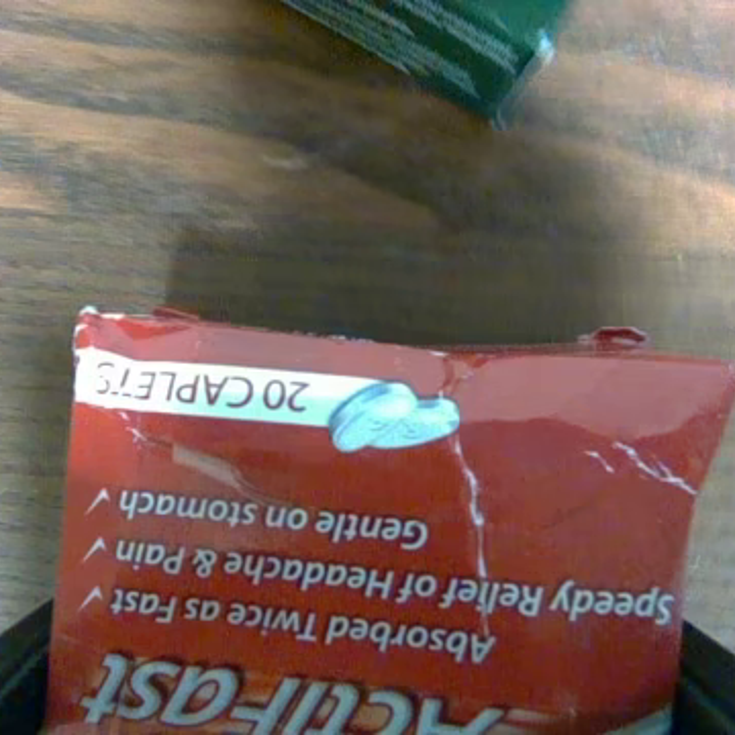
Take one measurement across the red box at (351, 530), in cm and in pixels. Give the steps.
True size ~ 6.2 cm
Endpoints: (64, 519), (686, 544)
Size in the image = sqrt((686 - 64)**2 + (544 - 519)**2) = 623 px
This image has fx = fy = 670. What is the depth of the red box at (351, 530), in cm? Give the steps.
Distance = focal length * true size / size in the image = 670 * 6.2 / 623 = 6.7 cm
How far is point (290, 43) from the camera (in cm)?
10.6
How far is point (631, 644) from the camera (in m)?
0.065
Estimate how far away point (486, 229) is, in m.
0.105
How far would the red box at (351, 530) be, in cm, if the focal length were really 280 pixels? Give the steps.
Distance = focal length * true size / size in the image = 280 * 6.2 / 623 = 2.8 cm
